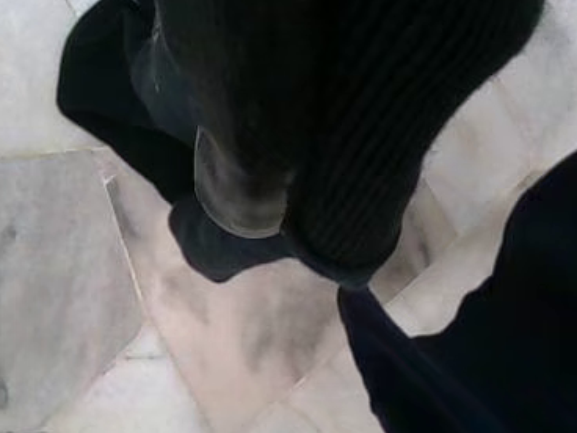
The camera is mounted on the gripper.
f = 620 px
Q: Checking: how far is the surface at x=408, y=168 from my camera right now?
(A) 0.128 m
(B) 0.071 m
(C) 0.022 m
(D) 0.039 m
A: B
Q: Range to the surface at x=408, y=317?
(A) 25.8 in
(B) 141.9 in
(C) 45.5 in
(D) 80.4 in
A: A
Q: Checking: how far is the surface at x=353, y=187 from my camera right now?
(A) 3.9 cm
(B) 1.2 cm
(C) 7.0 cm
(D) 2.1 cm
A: C
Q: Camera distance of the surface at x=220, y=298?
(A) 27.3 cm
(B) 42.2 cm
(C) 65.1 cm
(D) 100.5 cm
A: C
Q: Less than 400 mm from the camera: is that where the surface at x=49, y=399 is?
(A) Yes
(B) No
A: B
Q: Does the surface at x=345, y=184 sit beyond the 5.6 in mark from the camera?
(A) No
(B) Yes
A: A
